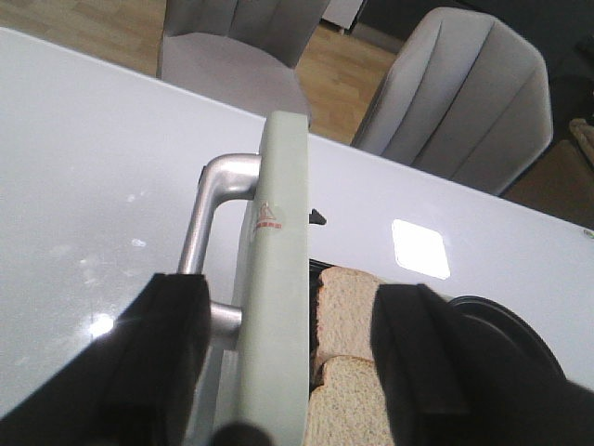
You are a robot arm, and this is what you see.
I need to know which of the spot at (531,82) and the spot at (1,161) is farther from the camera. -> the spot at (531,82)
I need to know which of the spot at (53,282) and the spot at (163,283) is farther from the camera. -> the spot at (53,282)
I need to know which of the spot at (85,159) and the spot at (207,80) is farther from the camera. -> the spot at (207,80)
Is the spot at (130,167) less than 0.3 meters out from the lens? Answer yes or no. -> no
